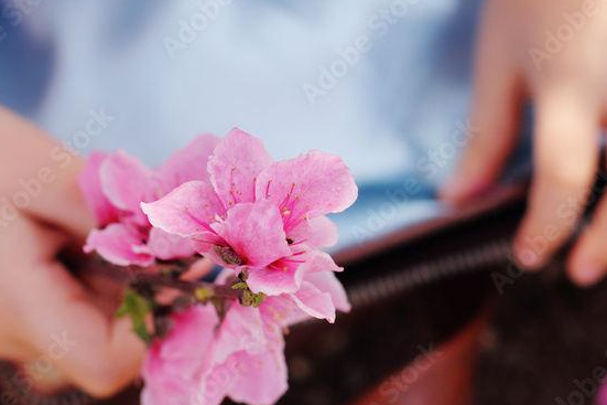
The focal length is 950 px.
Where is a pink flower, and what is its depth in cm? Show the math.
Pixel: (260, 213)
Opposite edges: (143, 209), (350, 204)
Span in pixels = sqrt((350 - 143)**2 + (209 - 204)**2) = 207 px
True span ~ 4.8 cm
Distance from the camera = focal length * true span / span in pixels = 950 * 4.8 / 207 = 22.0 cm
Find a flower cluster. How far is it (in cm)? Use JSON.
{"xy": [237, 242], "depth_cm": 21.9}
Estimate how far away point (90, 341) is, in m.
0.297
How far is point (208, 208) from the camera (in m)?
0.223
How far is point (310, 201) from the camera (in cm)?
22.0
